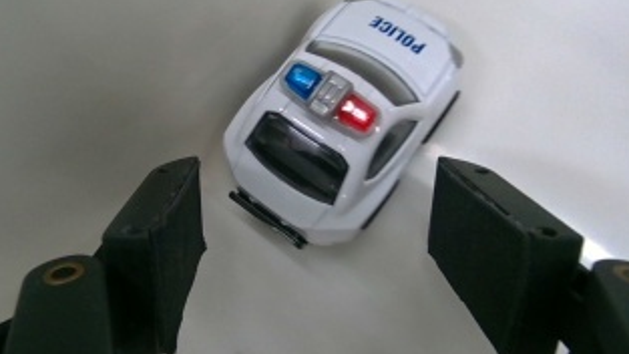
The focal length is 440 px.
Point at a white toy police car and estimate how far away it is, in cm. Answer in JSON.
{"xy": [342, 129], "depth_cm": 8.9}
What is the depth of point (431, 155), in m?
0.120
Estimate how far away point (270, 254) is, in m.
0.124
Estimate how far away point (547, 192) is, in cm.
11.3
